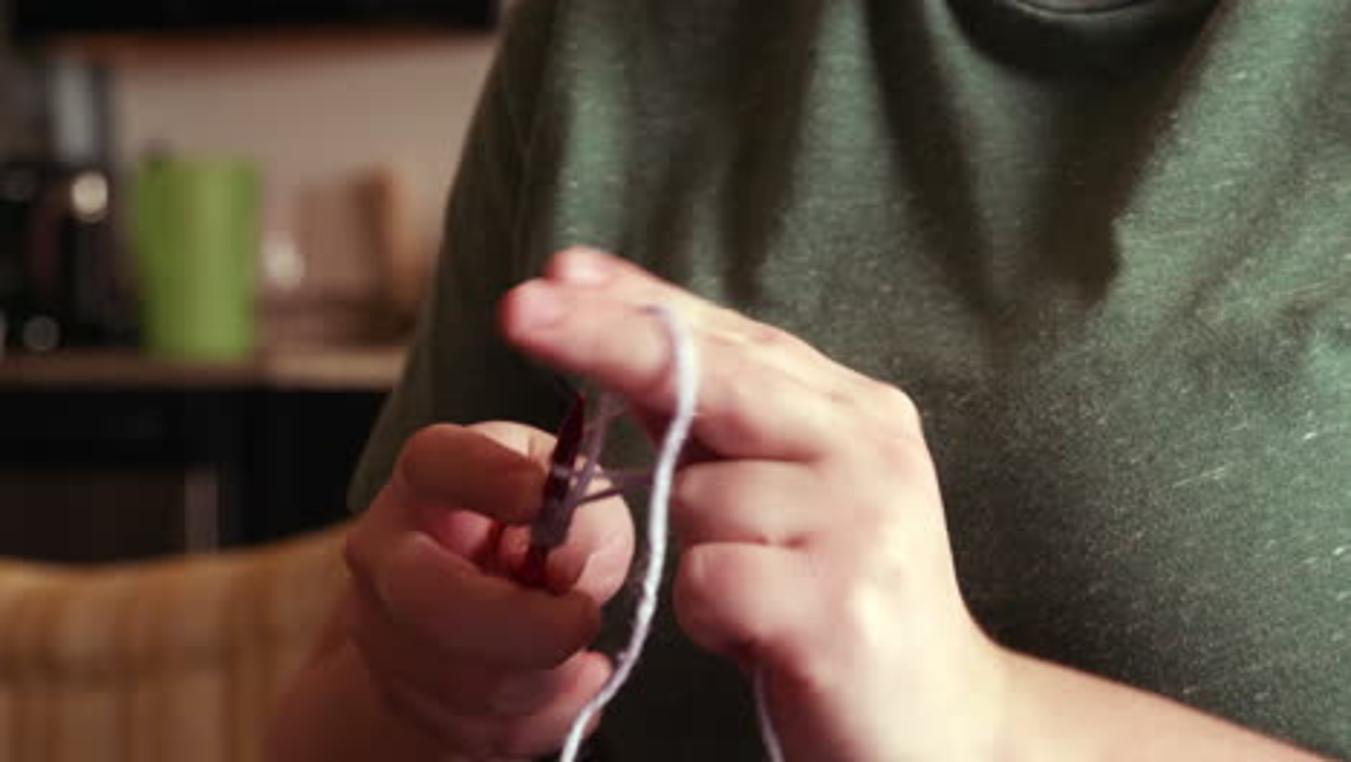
1. For a 0.2 meters opening, is the green cup narrow enough?
A) No
B) Yes
B
